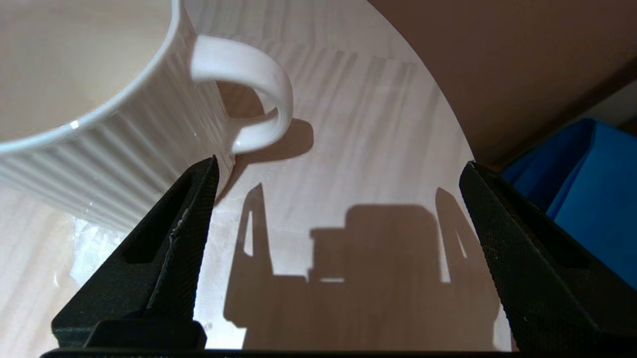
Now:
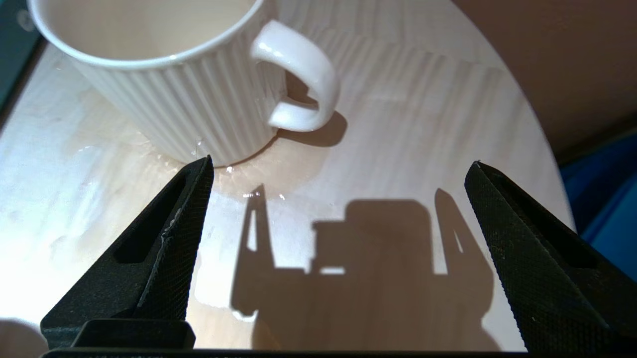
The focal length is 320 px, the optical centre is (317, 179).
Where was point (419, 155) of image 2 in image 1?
[329, 160]
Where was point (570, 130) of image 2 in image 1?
[521, 119]
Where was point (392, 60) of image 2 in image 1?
[301, 62]
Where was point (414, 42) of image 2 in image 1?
[325, 42]
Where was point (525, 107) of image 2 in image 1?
[441, 100]
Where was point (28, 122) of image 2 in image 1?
out of view
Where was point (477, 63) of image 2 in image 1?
[390, 58]
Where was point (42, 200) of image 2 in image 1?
out of view
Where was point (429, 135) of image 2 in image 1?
[340, 137]
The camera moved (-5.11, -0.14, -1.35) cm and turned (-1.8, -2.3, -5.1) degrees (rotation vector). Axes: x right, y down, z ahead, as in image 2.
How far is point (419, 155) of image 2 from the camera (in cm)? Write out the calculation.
Same point in image 1: (329, 160)
Lens distortion: small
With the camera's turn undone = (329, 160) rotated by (1.8, 2.3, 5.1) degrees = (344, 152)
Shift in x = 344 - 419 = -75 px
Pixels from centre = 344 - 317 = 27 px
Depth = (focal length · move right - pixels from centre · move ahead) / shift = (320 · (-5.11) - 27 · (-1.35)) / (-75) = (-1635.2 - (-36.45)) / (-75) = -1598.75 / (-75) = 21.3 cm
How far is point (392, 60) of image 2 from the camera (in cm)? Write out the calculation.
Same point in image 1: (301, 62)
Lens distortion: small
With the camera's turn undone = (301, 62) rotated by (1.8, 2.3, 5.1) degrees = (325, 50)
Shift in x = 325 - 392 = -67 px
Pixels from centre = 325 - 317 = 8 px
Depth = (focal length · move right - pixels from centre · move ahead) / shift = (320 · (-5.11) - 8 · (-1.35)) / (-67) = (-1635.2 - (-10.8)) / (-67) = -1624.4 / (-67) = 24.2 cm
